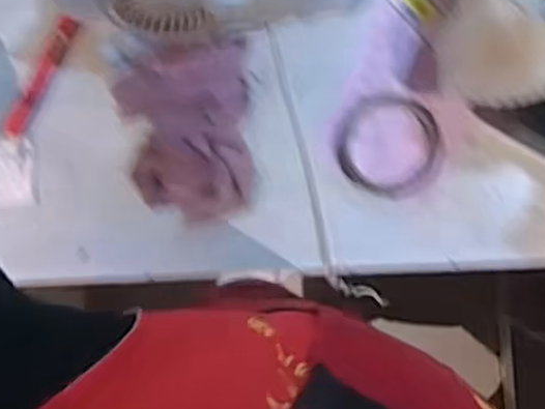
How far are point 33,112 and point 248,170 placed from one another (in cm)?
21.5

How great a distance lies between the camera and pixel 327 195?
0.669 metres

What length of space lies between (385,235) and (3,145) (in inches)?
14.63

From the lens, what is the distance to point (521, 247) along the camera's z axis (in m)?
0.656

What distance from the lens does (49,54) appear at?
26.89 inches

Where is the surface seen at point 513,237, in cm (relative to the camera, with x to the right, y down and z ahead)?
(21.4, 2.9, 65.7)

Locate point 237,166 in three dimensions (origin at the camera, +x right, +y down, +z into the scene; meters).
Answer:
(-0.031, -0.035, 0.655)

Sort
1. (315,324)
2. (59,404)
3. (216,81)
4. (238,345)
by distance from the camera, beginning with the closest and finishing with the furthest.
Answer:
(59,404) < (238,345) < (315,324) < (216,81)

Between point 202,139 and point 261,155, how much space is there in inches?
2.62

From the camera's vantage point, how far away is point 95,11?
1.886 ft

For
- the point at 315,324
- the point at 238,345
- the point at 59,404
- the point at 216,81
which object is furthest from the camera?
the point at 216,81

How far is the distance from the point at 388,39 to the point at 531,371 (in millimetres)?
800

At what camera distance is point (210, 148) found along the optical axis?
2.103ft

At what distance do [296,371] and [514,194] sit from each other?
39.9 cm

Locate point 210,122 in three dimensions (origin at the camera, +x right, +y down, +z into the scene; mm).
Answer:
(-55, -73, 642)

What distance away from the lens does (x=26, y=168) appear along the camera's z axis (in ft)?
2.251

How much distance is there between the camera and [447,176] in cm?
66.2

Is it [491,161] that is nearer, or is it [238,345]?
[238,345]

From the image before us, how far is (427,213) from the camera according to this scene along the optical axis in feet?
2.172

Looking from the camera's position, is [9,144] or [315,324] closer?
[315,324]

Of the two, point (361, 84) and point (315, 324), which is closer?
point (315, 324)

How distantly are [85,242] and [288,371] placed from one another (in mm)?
414

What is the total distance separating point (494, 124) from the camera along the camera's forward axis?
65.7 cm
